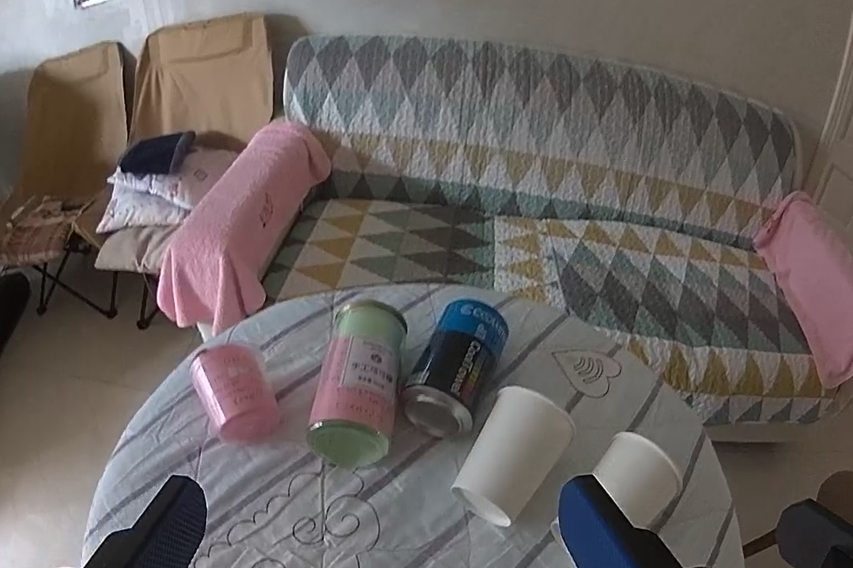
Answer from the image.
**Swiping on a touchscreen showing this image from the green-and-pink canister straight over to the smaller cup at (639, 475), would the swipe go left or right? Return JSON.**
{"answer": "right"}

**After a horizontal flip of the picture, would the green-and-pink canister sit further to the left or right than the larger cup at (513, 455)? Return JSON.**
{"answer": "right"}

